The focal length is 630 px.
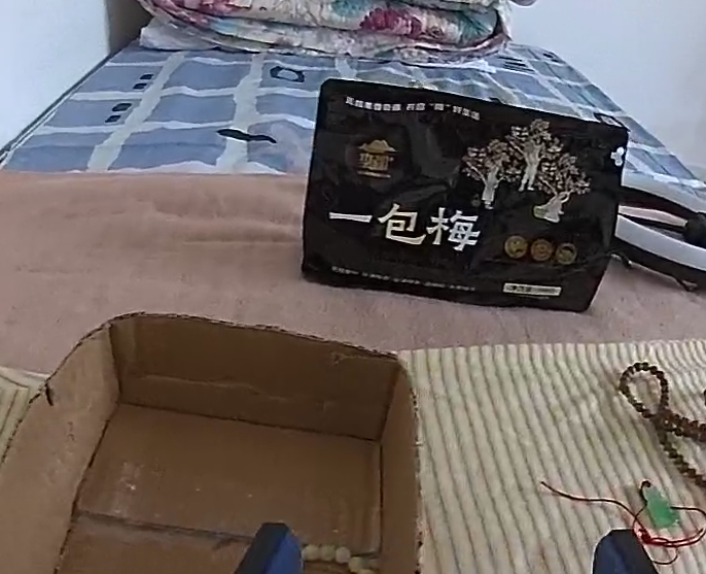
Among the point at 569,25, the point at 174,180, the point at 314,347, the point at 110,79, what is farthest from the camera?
the point at 569,25

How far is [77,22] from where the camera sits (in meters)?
0.899

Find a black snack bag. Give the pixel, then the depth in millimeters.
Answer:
(462, 198), 461 millimeters

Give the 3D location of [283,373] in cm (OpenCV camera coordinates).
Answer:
(-3.6, 4.4, 32.8)

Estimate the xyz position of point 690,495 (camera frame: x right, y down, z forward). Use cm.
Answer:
(20.2, 12.2, 33.0)

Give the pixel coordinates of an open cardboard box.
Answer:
(400, 450)

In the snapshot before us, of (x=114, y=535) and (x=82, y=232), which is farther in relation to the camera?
(x=82, y=232)

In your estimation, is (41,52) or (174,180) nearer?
(174,180)

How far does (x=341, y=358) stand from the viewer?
318 mm

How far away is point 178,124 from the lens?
2.506 feet

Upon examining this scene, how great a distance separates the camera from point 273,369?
0.327 meters

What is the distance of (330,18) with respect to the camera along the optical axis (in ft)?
3.597

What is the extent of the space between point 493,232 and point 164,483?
293 mm

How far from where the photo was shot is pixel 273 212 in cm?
55.7

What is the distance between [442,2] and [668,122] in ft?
3.339

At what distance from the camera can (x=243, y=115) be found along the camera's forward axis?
0.794m

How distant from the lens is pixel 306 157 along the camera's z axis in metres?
0.685

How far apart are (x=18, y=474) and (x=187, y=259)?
0.268m

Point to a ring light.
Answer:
(689, 234)

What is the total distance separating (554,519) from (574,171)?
263 millimetres
